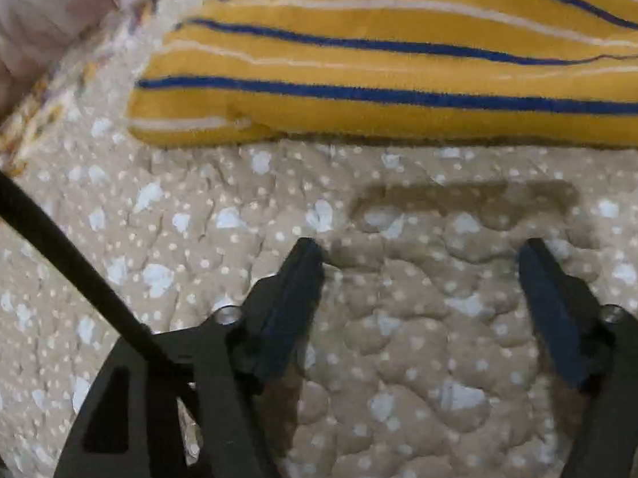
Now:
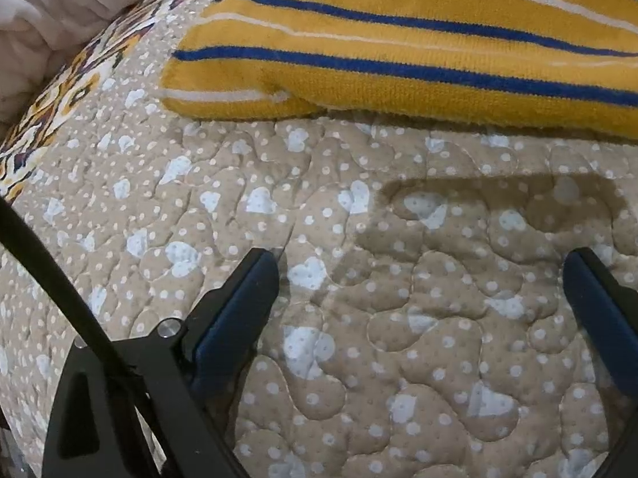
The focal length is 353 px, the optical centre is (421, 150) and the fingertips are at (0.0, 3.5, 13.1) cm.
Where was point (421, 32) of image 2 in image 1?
[373, 54]
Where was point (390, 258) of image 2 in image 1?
[355, 271]
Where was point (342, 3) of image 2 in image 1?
[297, 28]
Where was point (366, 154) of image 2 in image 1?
[327, 173]
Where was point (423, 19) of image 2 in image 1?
[375, 41]
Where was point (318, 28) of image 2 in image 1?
[276, 55]
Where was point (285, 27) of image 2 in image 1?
[245, 55]
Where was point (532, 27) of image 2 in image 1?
[479, 43]
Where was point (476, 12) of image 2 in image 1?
[426, 31]
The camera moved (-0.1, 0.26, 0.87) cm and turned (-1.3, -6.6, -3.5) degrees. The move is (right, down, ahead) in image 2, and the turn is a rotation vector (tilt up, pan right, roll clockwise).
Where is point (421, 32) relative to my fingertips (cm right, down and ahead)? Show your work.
In image 1: (373, 54)
Lens distortion: small
Corrected for the turn = (373, 54) rotated by (1.3, 6.6, 3.5) degrees = (420, 45)
Shift in y = 45 - 32 = 13 px
Pixels from centre = 45 - 150 = -105 px
Depth = (focal length * move down - pixels from centre * move ahead) / shift = (353 * 0.26 - (-105) * 0.87) / 13 = (91.78 - (-91.35)) / 13 = 183.13 / 13 = 14.1 cm
Right of the camera: about 0.0 cm
Down from the camera: about -4.9 cm
Offset = (right, down, depth) - fingertips = (0.0, -4.9, 14.1) - (0.0, 3.5, 13.1) = (0.0, -8.4, 1.0) cm
Would the fingertips close on that exact spot? no
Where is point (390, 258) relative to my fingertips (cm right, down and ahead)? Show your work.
In image 1: (355, 271)
Lens distortion: small
Corrected for the turn = (355, 271) rotated by (1.3, 6.6, 3.5) degrees = (390, 257)
Shift in y = 257 - 258 = -1 px, too small to triangulate
Depth: about 10.6 cm
Right of the camera: about -1.0 cm
Down from the camera: about 3.4 cm
Offset = (right, down, depth) - fingertips = (-1.0, 3.4, 10.6) - (0.0, 3.5, 13.1) = (-1.0, -0.1, -2.5) cm
Would the fingertips close on that exact spot? yes
